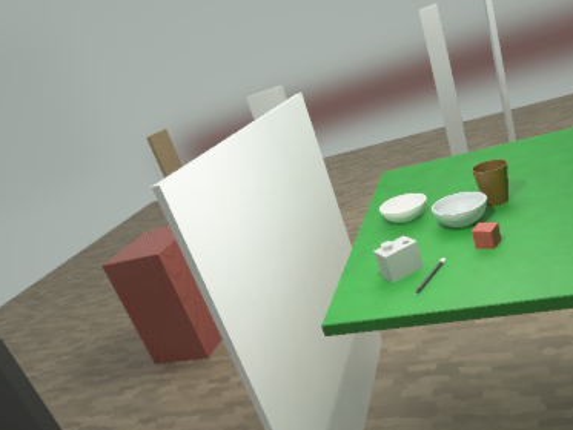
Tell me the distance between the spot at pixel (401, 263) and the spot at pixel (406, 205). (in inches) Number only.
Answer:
15.3
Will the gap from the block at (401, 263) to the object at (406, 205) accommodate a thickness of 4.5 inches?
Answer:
Yes.
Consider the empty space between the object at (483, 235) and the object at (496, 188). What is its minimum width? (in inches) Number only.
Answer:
7.0
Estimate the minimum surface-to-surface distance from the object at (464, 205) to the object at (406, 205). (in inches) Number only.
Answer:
2.0
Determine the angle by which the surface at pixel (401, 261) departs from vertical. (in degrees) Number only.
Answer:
0
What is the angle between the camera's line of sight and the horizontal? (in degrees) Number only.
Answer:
17
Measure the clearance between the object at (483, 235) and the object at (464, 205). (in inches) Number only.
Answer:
2.3
